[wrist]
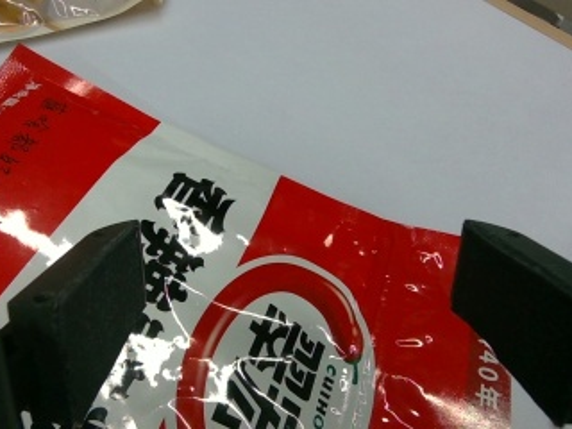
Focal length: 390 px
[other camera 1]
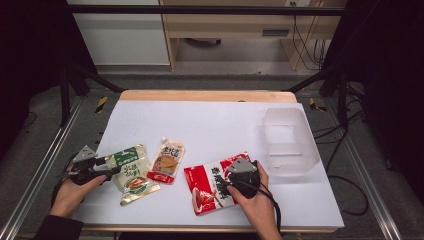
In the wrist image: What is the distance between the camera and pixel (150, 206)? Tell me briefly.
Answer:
Pixel (150, 206) lies at roughly 13.7 centimeters from the camera.
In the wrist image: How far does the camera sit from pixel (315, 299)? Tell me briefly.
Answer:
In camera coordinates, pixel (315, 299) has a depth of 14.3 centimeters.
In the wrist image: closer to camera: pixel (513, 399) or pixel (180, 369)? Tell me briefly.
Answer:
From the camera's viewpoint, the closer of pixel (513, 399) and pixel (180, 369) is pixel (180, 369).
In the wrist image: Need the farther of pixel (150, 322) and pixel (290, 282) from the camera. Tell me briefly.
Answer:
As for pixel (150, 322) and pixel (290, 282), the farther away is pixel (290, 282).
